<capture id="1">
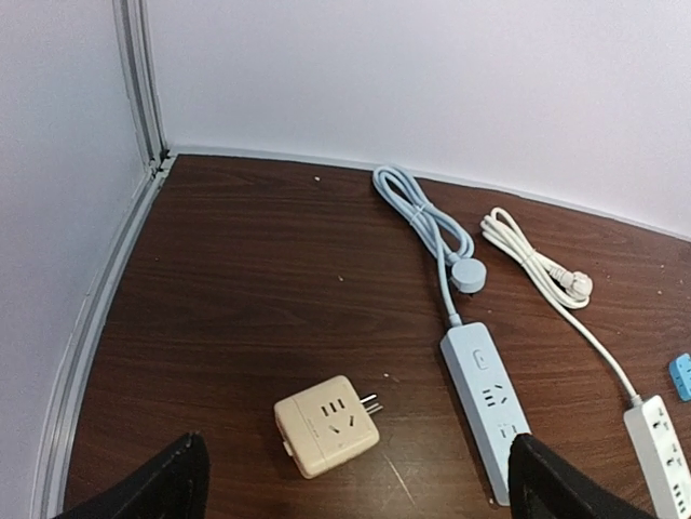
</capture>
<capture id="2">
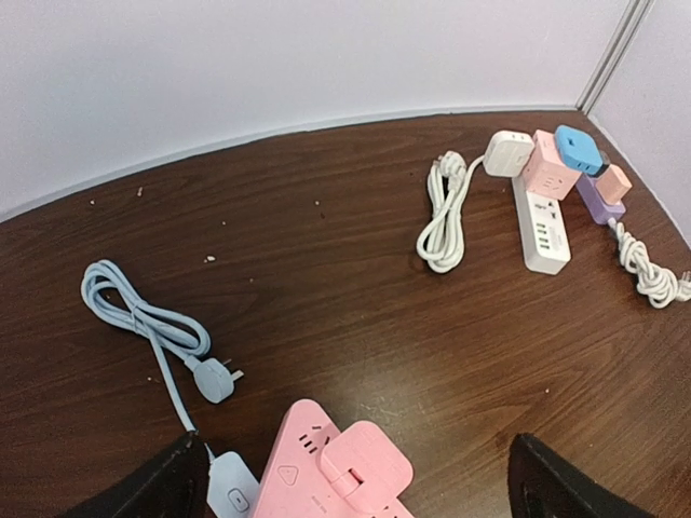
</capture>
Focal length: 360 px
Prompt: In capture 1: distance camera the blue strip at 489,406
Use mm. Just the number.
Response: 287

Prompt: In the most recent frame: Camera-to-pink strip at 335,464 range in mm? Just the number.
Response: 238

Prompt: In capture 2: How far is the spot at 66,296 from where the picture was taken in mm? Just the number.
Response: 331

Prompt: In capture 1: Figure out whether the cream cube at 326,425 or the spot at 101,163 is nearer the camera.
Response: cream cube at 326,425

